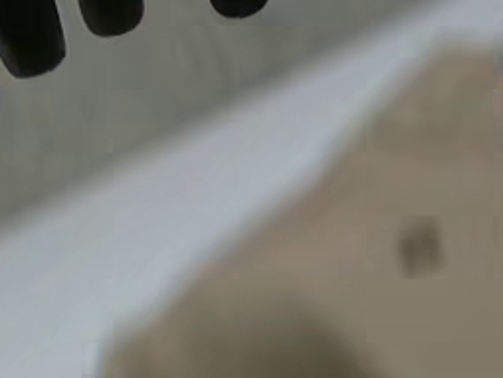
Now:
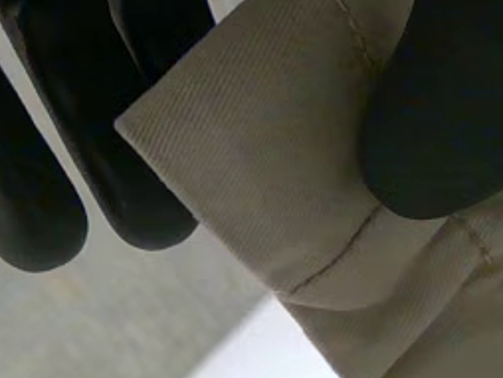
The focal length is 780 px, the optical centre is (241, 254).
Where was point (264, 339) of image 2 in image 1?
[54, 232]
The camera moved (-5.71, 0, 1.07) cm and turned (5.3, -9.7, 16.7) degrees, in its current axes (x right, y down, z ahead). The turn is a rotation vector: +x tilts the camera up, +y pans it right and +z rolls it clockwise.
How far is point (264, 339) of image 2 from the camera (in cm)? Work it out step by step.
In image 1: (54, 232)
Lens distortion: small
With the camera's turn undone = (54, 232) rotated by (-5.3, 9.7, -16.7) degrees = (199, 338)
Shift in x = 199 - 264 = -65 px
Pixels from centre = 199 - 241 = -42 px
Depth = (focal length * move right - pixels from centre * move ahead) / shift = (780 * (-5.71) - (-42) * 1.07) / (-65) = (-4453.8 - (-44.94)) / (-65) = -4408.86 / (-65) = 67.8 cm
